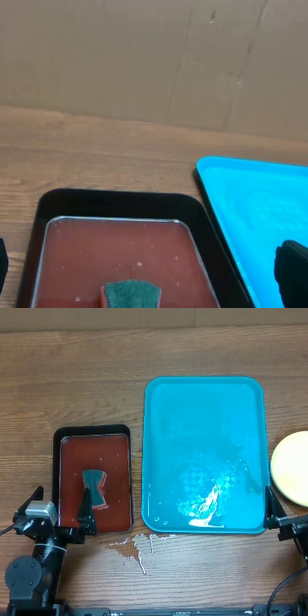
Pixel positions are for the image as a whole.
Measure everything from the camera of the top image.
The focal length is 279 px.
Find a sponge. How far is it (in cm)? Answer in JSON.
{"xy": [131, 294], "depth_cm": 22.8}
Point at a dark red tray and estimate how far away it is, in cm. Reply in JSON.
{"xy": [116, 203], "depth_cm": 32.9}
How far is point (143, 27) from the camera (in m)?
0.537
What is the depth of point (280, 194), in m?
0.453
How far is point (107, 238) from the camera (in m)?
0.309
